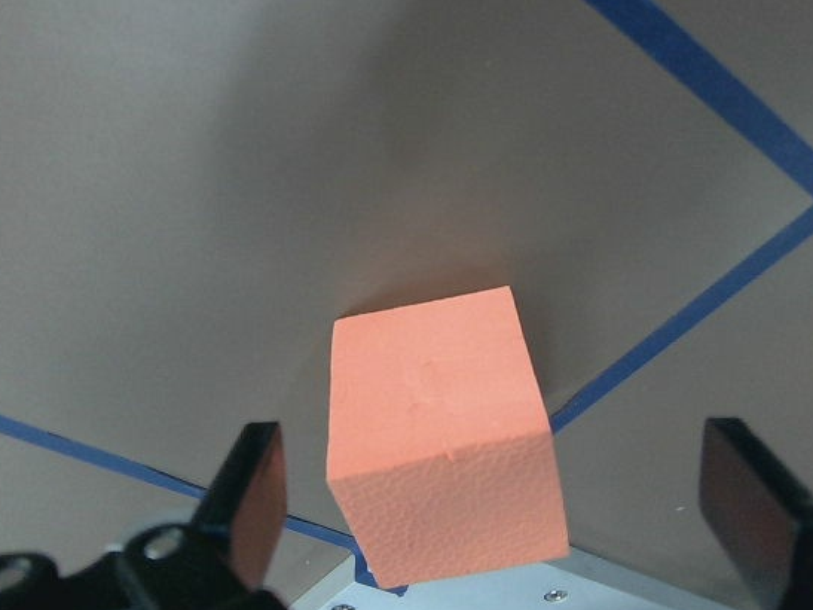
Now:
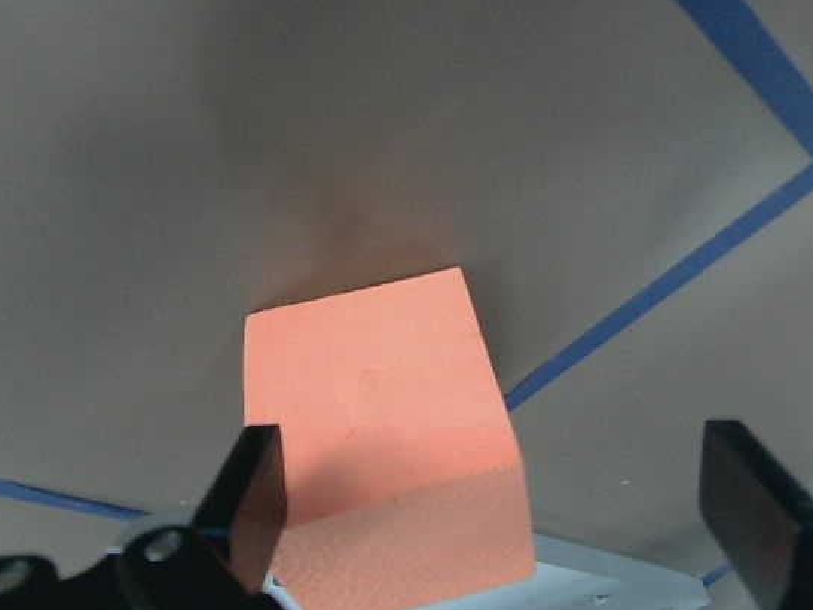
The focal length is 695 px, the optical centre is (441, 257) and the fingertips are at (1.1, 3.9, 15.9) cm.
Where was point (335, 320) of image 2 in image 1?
[405, 324]
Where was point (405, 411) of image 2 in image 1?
[458, 392]
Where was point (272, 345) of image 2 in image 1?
[354, 343]
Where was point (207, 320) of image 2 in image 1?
[302, 323]
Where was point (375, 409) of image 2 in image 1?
[433, 390]
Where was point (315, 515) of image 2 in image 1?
[382, 464]
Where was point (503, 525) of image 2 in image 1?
[536, 494]
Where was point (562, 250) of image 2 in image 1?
[597, 279]
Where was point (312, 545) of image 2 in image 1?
[379, 492]
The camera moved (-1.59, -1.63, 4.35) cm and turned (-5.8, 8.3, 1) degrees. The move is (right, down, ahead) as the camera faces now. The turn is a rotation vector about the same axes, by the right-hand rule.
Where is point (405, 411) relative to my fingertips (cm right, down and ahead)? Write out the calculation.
Match in image 1: (458, 392)
Lens distortion: small
Corrected for the turn = (458, 392) rotated by (5.8, -8.3, -1) degrees = (359, 321)
Shift in y = 321 − 411 = -90 px
Pixels from centre = 321 − 257 = 64 px
Depth = (focal length × move down − pixels from centre × move ahead) / shift = (695 × (-1.63) − 64 × 4.35) / (-90) = (-1132.85 − 278.4) / (-90) = -1411.25 / (-90) = 15.7 cm
Right of the camera = (x − centre x) × depth / focal length = (405 − 441) × 15.7 / 695 = -0.8 cm
Down from the camera = (y − centre y) × depth / focal length = (411 − 257) × 15.7 / 695 = 3.5 cm
From the fingertips = (right, down, depth) − fingertips = (-0.8, 3.5, 15.7) − (1.1, 3.9, 15.9) = (-1.9, -0.4, -0.2) cm
Is that point where the fingertips would close? yes
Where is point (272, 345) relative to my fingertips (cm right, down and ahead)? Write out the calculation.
Match in image 1: (354, 343)
Lens distortion: small
Corrected for the turn = (354, 343) rotated by (5.8, -8.3, -1) degrees = (251, 276)
Shift in y = 276 − 345 = -69 px
Pixels from centre = 276 − 257 = 19 px
Depth = (focal length × move down − pixels from centre × move ahead) / shift = (695 × (-1.63) − 19 × 4.35) / (-69) = (-1132.85 − 82.65) / (-69) = -1215.5 / (-69) = 17.6 cm
Right of the camera = (x − centre x) × depth / focal length = (272 − 441) × 17.6 / 695 = -4.3 cm
Down from the camera = (y − centre y) × depth / focal length = (345 − 257) × 17.6 / 695 = 2.2 cm
From the fingertips = (right, down, depth) − fingertips = (-4.3, 2.2, 17.6) − (1.1, 3.9, 15.9) = (-5.4, -1.7, 1.7) cm
Is that point where the fingertips would close? no
